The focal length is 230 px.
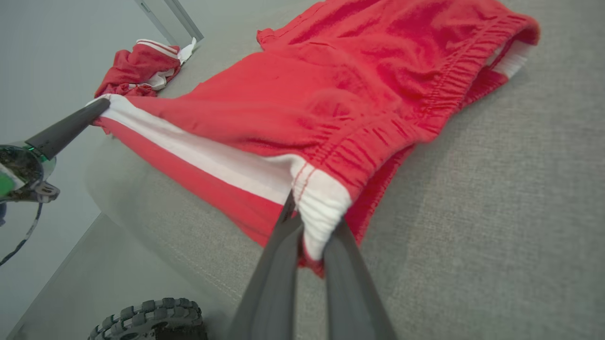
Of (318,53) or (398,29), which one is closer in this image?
(398,29)

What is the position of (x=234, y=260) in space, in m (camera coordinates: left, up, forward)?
(0.055, -0.074, 0.186)

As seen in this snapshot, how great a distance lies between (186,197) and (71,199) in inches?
38.67

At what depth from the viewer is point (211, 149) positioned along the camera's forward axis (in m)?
0.168

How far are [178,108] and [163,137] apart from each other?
0.100 ft

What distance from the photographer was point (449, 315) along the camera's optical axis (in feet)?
0.371

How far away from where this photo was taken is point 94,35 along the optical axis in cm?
77.0

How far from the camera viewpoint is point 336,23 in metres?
0.249

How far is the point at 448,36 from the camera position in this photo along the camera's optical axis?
16.3 centimetres

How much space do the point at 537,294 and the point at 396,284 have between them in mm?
62

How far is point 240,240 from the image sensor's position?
19.1 cm

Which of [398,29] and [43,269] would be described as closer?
[398,29]

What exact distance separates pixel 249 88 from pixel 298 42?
0.083 meters

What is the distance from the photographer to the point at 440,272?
12.2 cm

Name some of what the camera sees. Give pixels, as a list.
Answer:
- robot wheel [151, 318]

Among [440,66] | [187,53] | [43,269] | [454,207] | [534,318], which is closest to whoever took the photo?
[534,318]

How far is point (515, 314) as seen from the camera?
0.102 m

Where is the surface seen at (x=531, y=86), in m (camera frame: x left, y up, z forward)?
(-0.148, 0.054, 0.145)
